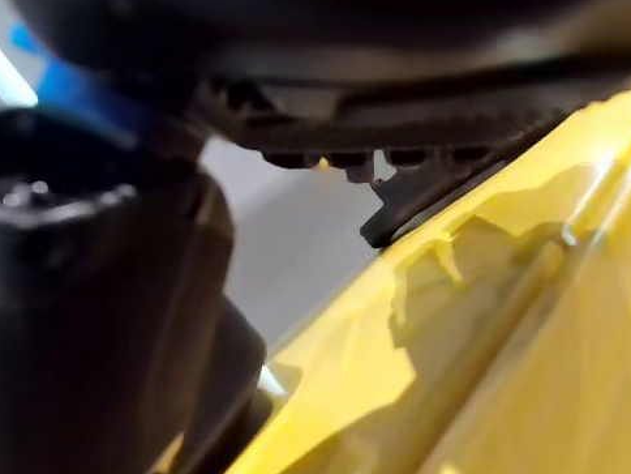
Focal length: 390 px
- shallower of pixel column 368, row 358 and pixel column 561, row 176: pixel column 368, row 358
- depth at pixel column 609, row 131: 0.14 m
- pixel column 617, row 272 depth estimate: 0.10 m
